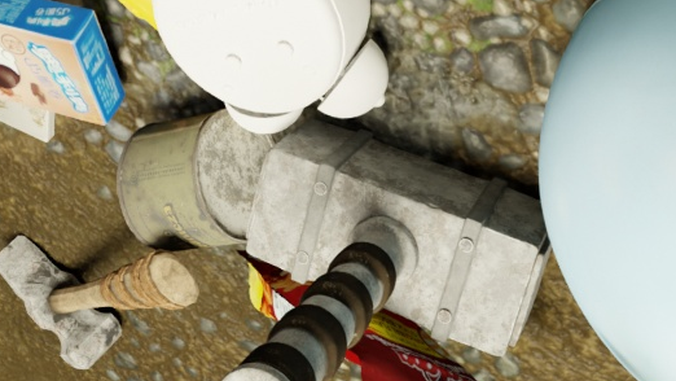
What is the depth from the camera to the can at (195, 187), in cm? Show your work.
Edges: (116, 178), (258, 178)
Real size parallel to the image plane ≈ 9.6 cm
Apparent size = 258 − 116 = 142 px
Focal length ≈ 1190 px
Distance from the camera = focal length × real size / apparent size = 1190 × 9.6 / 142 = 80.5 cm
